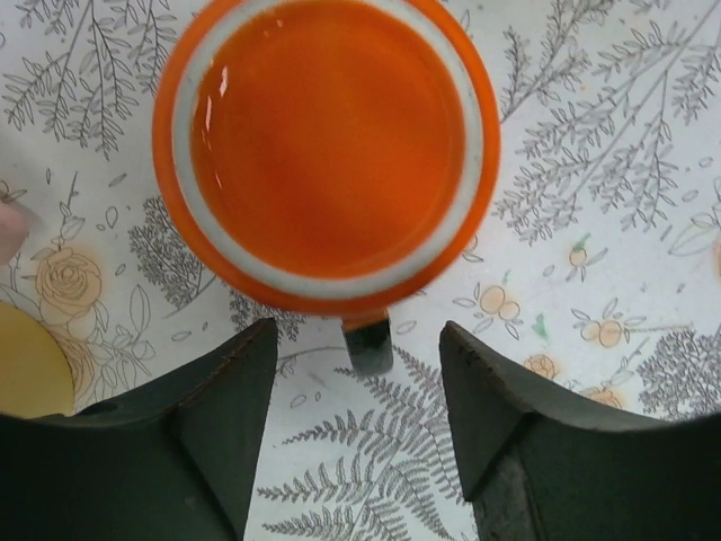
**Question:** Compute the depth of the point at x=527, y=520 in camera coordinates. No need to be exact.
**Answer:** It's roughly 0.07m from the lens.

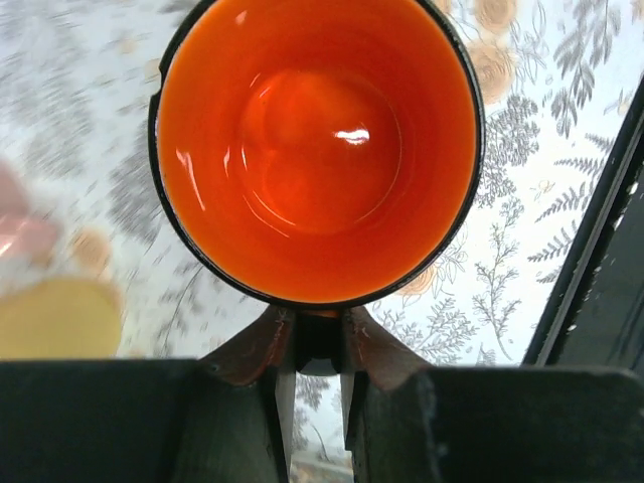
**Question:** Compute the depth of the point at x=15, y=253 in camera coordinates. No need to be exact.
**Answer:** It's roughly 0.29m from the lens.

